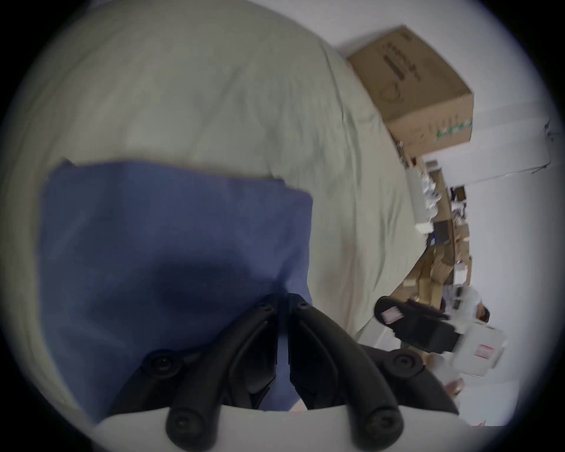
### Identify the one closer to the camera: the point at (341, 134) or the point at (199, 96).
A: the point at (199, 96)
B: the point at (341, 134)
A

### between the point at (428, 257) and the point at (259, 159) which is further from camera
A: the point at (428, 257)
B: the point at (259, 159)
A

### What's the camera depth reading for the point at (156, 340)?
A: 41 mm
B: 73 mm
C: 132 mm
B

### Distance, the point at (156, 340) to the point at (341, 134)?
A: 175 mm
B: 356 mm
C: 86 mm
B

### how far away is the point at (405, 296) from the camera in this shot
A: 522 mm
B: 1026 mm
B

